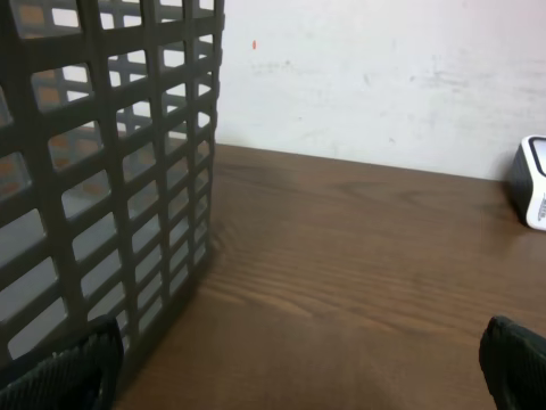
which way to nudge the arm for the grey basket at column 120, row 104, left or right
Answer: left
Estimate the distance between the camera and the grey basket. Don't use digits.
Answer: sixteen centimetres
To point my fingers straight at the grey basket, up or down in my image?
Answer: up
